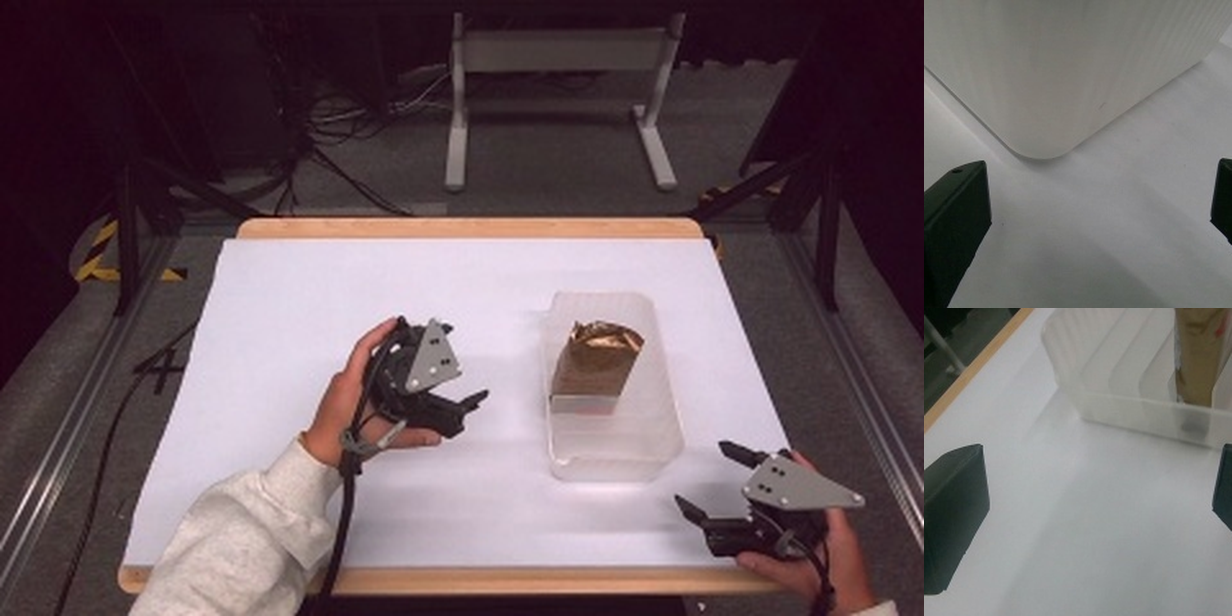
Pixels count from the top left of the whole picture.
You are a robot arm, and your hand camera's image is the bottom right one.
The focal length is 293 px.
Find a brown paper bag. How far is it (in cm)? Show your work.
Position in the image: (1200, 354)
Edges: (1176, 357), (1220, 357)
Size in pixels = 1220 - 1176 = 44 px
Physical size ≈ 2.6 cm
Depth = focal length × physical size / size in pixels = 293 × 2.6 / 44 = 17.3 cm
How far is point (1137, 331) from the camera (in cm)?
31.9
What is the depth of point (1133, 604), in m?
0.189
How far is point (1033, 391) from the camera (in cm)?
35.5
